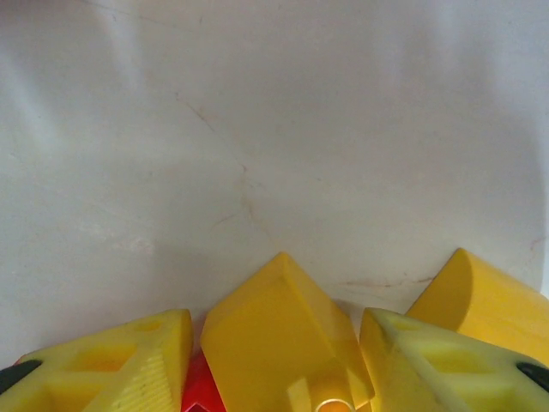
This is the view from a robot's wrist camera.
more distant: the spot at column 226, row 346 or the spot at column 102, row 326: the spot at column 102, row 326
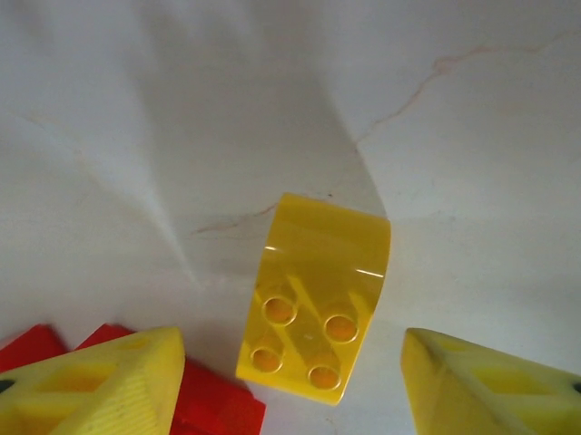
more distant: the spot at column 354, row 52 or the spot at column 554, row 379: the spot at column 354, row 52
